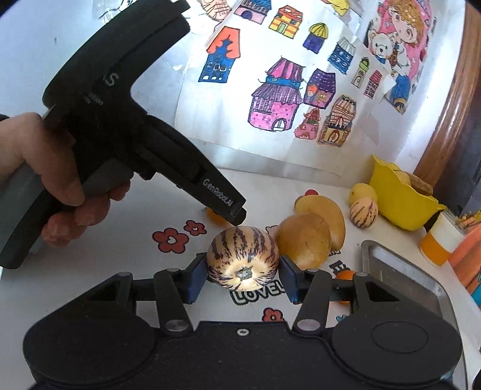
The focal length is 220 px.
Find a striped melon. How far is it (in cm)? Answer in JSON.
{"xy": [243, 255], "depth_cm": 11.7}
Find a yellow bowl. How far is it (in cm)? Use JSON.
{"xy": [408, 209], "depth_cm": 36.6}
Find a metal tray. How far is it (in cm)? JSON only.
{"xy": [379, 262], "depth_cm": 27.7}
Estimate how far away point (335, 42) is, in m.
0.254
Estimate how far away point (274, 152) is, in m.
0.343
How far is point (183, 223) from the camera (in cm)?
21.1
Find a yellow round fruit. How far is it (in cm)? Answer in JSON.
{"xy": [361, 190], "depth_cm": 38.0}
